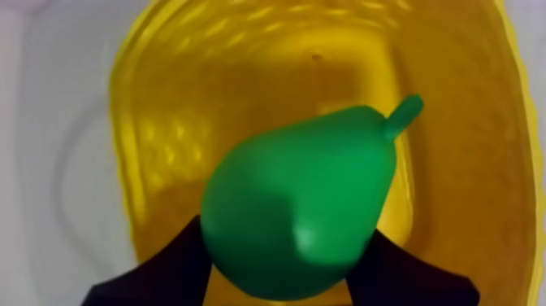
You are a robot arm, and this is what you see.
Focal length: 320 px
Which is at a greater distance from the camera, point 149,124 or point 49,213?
Comparing point 49,213 and point 149,124, the more distant object is point 49,213.
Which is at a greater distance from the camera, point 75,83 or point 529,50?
Comparing point 529,50 and point 75,83, the more distant object is point 75,83.
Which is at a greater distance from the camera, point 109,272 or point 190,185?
Comparing point 190,185 and point 109,272, the more distant object is point 109,272.
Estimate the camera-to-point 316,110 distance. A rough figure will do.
Point 316,110 sits 23 cm from the camera.
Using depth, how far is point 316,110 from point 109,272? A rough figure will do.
Point 109,272 lies at a distance from point 316,110 of about 28 cm.
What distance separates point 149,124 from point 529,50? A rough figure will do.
As the crow flies, point 149,124 to point 529,50 is 30 cm.
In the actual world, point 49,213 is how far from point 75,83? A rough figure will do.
The estimated distance from point 75,83 to point 49,213 is 17 cm.
